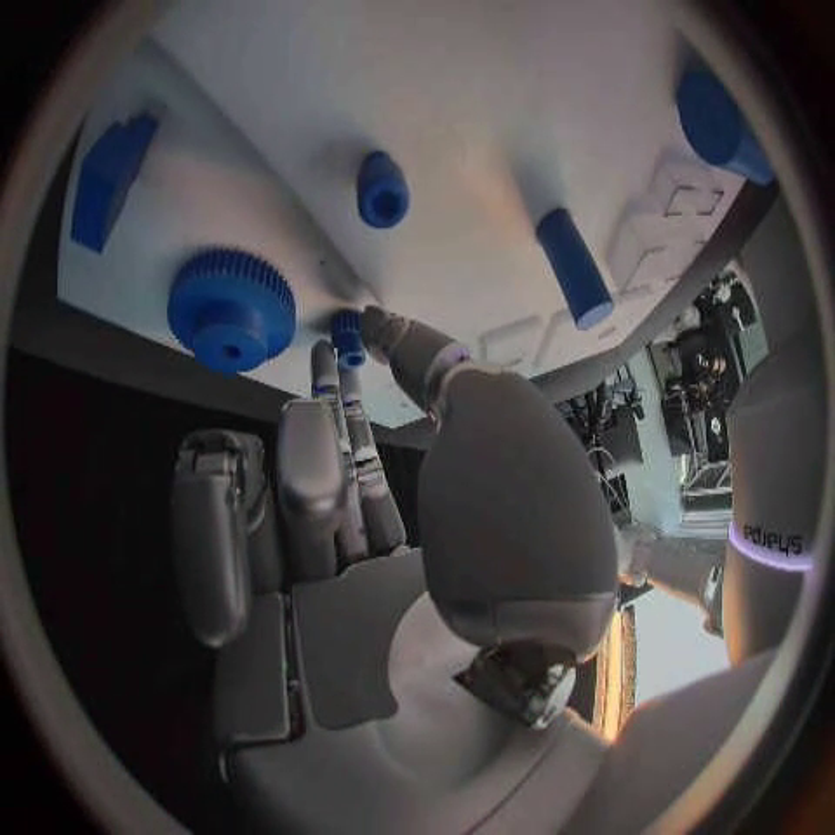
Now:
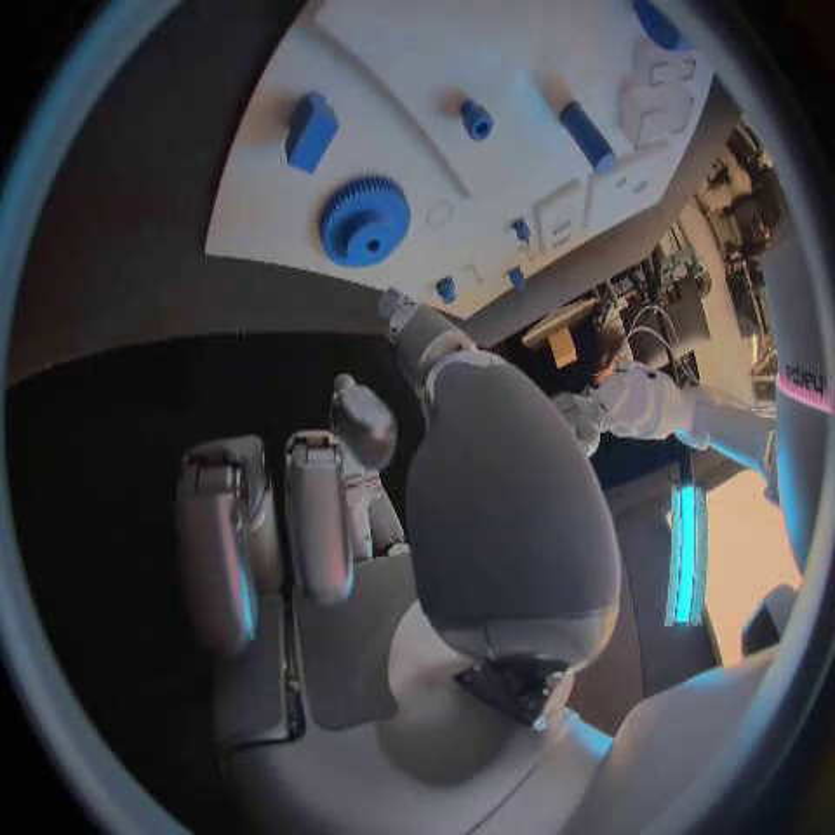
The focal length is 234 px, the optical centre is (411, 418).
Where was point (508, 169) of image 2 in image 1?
[450, 285]
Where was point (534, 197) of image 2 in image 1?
[483, 325]
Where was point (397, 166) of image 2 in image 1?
[274, 243]
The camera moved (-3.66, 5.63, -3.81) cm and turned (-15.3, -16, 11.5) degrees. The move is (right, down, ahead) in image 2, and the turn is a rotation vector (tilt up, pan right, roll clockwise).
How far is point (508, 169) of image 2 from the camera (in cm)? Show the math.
Same point in image 1: (450, 285)
Lens distortion: too large to triangulate
Depth by eye ≈ 12.4 cm
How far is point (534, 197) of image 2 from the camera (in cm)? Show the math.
Same point in image 1: (483, 325)
Lens distortion: too large to triangulate
Depth by eye ≈ 16.4 cm
